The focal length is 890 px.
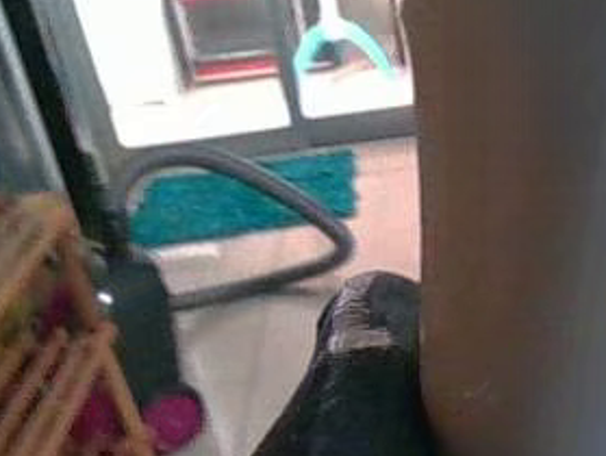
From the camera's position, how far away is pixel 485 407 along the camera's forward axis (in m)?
0.061

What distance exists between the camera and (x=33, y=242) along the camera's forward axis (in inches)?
38.05

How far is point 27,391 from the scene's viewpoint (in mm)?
1020

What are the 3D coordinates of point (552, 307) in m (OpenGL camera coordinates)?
(0.016, -0.005, -0.054)

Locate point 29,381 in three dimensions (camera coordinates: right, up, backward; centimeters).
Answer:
(-29.7, -17.0, -103.6)

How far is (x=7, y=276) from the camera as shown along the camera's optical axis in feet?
3.012

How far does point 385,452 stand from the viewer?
6.3 cm

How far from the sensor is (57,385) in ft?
3.354

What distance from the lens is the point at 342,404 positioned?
0.220 feet

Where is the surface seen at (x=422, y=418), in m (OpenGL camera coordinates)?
(0.009, -0.015, -0.067)

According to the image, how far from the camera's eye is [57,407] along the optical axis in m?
1.008

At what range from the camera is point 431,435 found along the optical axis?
0.220 feet
